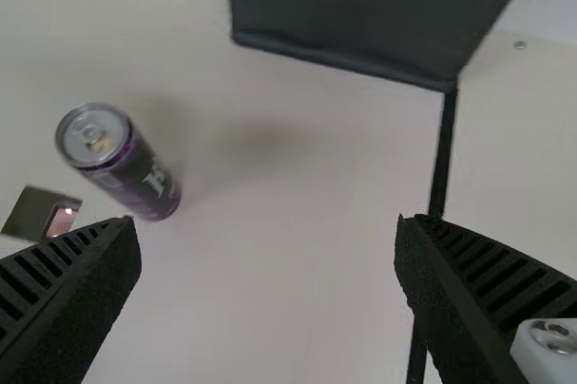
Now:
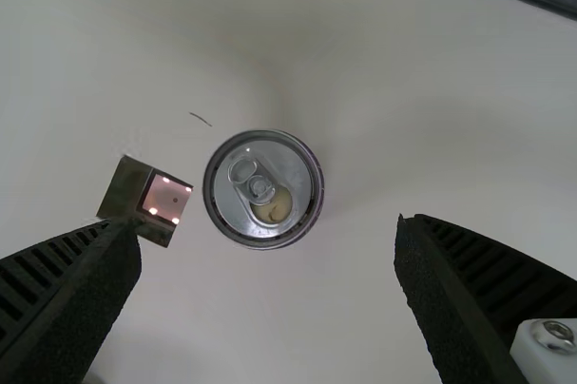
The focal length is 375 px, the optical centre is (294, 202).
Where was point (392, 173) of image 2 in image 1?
[230, 171]
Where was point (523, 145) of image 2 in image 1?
[319, 142]
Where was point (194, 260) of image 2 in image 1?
hidden
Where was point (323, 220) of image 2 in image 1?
[183, 210]
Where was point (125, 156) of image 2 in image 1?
[27, 186]
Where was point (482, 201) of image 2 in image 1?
[297, 181]
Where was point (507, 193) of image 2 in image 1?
[314, 173]
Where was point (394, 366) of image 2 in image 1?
[249, 314]
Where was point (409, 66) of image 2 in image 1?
[235, 101]
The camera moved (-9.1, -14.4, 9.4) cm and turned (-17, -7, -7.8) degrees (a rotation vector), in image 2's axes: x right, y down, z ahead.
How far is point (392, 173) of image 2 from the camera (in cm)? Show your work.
Same point in image 1: (230, 171)
Lens distortion: small
Corrected for the turn = (230, 171) rotated by (17, 7, 7.8) degrees = (287, 48)
Disparity in y = 48 - 173 = -125 px
Pixels from centre = 48 - 202 = -154 px
Depth = (focal length * move down - pixels from centre * move ahead) / disparity = (375 * (-14.4) - (-154) * 9.4) / (-125) = (-5400 - (-1447.6)) / (-125) = -3952.4 / (-125) = 31.6 cm
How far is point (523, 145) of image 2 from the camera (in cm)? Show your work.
Same point in image 1: (319, 142)
Lens distortion: small
Corrected for the turn = (319, 142) rotated by (17, 7, 7.8) degrees = (388, 24)
Disparity in x = 388 - 523 = -135 px
Pixels from centre = 388 - 294 = 94 px
Depth = (focal length * move right - pixels from centre * move ahead) / disparity = (375 * (-9.1) - 94 * 9.4) / (-135) = (-3412.5 - 883.6) / (-135) = -4296.1 / (-135) = 31.8 cm
